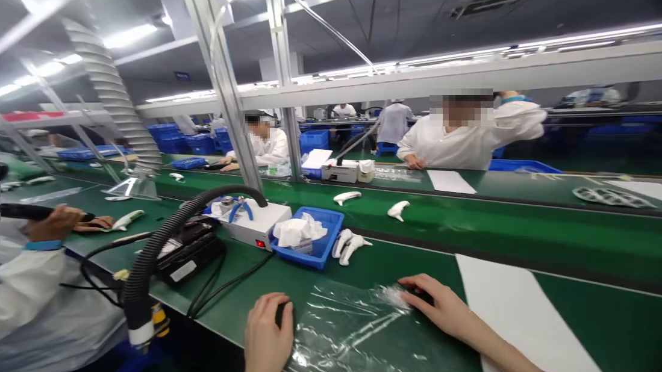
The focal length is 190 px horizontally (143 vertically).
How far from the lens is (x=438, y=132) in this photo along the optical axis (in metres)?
1.07

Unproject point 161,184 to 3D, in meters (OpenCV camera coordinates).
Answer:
(-1.029, -0.006, 0.950)

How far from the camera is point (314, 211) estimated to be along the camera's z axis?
596 mm

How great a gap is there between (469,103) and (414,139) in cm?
32.2

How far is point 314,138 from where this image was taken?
10.879 feet

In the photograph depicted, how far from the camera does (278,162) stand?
3.418 feet

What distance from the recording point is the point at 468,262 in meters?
0.51

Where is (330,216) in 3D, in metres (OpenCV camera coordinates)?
(-0.008, 0.122, 0.590)

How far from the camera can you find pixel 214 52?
1.065ft

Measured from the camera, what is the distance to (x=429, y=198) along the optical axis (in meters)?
1.22

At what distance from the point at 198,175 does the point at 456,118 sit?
4.657ft

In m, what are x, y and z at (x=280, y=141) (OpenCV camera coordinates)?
(-0.366, -0.427, 1.279)

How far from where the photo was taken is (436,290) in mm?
377

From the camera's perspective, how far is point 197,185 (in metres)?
1.01
